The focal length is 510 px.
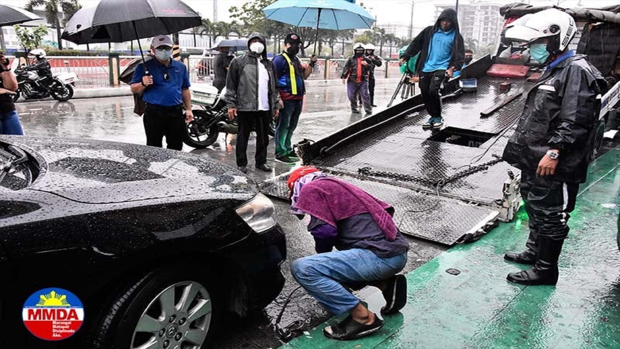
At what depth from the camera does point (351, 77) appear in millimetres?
11734

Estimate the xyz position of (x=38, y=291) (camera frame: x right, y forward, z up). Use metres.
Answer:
(-1.10, 2.09, -0.47)

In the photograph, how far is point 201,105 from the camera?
26.9ft

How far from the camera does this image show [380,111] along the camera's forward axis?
289 inches

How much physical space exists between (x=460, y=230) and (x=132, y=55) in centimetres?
1432

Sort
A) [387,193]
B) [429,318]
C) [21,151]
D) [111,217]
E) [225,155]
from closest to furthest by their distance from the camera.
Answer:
[111,217]
[21,151]
[429,318]
[387,193]
[225,155]

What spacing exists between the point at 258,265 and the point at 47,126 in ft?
27.9

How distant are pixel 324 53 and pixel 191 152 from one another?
144 ft

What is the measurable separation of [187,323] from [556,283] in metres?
2.60

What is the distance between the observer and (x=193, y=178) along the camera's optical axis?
2.78 m

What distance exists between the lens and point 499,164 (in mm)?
5941

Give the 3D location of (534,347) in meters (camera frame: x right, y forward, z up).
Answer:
(1.27, 2.91, -0.98)

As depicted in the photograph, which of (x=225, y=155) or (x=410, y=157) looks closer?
(x=410, y=157)

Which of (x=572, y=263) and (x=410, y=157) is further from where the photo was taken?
(x=410, y=157)

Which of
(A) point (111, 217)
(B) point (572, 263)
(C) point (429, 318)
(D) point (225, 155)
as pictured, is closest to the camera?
(A) point (111, 217)

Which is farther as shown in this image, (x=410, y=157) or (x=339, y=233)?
(x=410, y=157)

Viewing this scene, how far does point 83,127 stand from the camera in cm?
966

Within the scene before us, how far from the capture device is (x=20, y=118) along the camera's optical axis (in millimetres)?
10523

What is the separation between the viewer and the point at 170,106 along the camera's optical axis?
5.42 m

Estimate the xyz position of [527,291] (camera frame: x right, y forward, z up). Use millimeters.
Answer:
(1506, 3559, -811)

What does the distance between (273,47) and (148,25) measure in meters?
42.4

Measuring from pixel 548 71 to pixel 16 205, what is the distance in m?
3.22

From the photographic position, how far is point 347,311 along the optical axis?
2.98 meters
